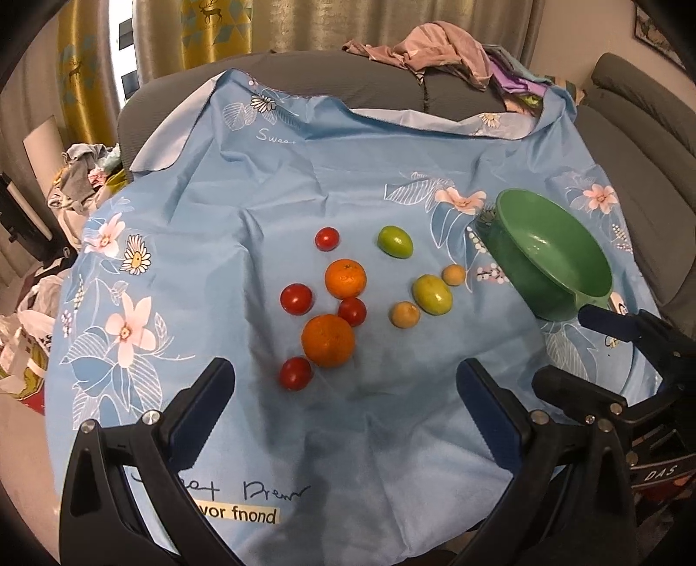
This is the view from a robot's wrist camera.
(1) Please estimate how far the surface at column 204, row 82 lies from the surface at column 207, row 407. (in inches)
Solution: Roughly 24 inches.
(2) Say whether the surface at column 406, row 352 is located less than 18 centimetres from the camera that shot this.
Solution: no
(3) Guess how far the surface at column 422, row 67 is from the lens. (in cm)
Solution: Approximately 48 centimetres.
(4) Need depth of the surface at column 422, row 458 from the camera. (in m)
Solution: Approximately 0.17 metres.
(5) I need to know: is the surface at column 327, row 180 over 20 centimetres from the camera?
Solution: yes
